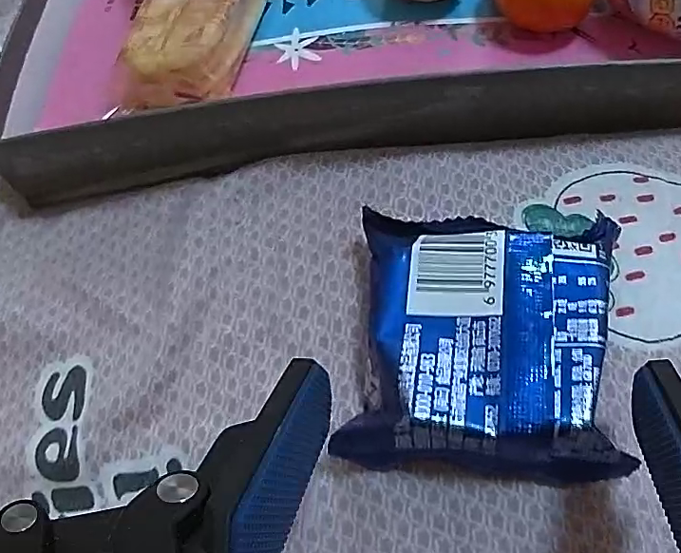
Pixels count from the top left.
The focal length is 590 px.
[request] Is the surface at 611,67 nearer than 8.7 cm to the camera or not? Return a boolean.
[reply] False
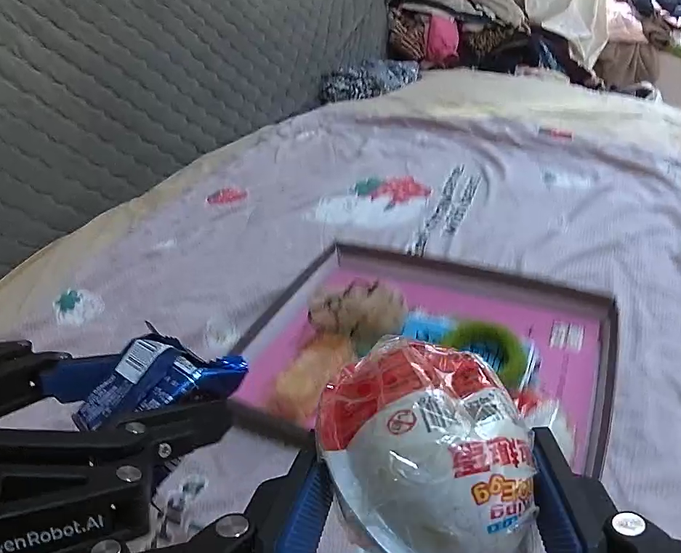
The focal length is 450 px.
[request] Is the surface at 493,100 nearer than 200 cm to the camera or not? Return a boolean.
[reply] True
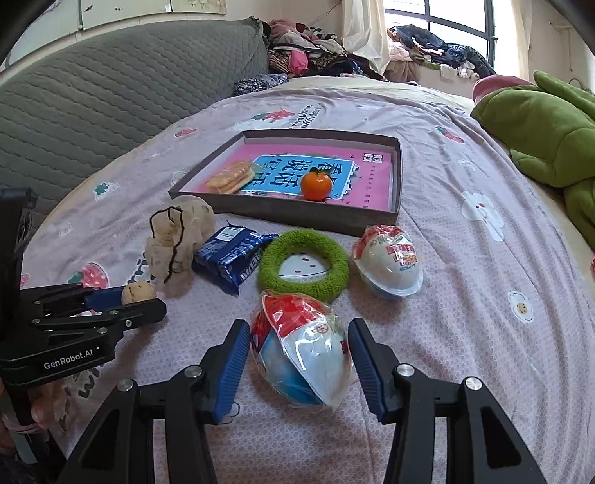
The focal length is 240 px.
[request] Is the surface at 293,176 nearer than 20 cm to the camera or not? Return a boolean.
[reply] False
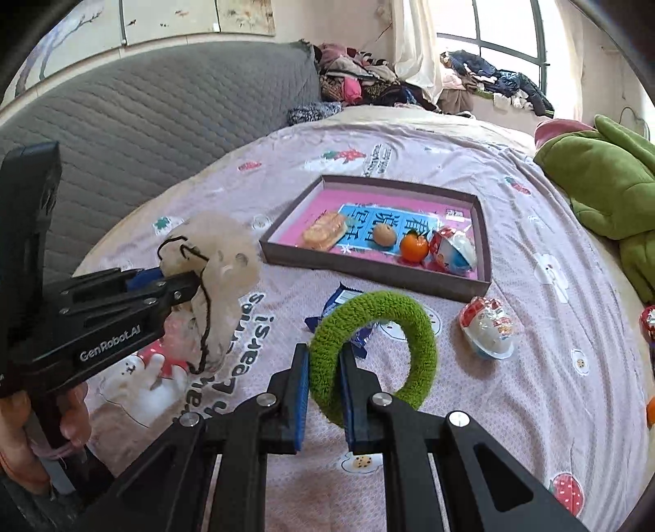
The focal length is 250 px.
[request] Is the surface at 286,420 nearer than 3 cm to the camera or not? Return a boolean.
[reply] False
